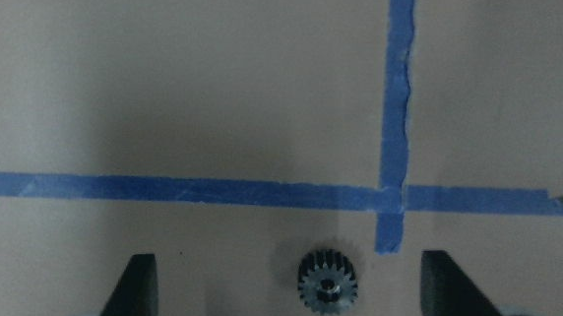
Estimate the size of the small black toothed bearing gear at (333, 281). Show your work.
Actual size ≈ 2.1 cm
Opposite edges: (298, 283), (356, 280)
Size in the image = √((356 − 298)² + (283 − 280)²) = 58 px
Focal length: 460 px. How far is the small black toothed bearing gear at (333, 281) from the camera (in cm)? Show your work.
Depth = focal length × actual size ÷ size in the image = 460 × 2.1 ÷ 58 = 16.7 cm
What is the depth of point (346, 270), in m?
0.168
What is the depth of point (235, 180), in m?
0.172
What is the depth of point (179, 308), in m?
0.184
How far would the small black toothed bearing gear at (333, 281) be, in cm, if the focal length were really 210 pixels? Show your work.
Depth = focal length × actual size ÷ size in the image = 210 × 2.1 ÷ 58 = 7.6 cm
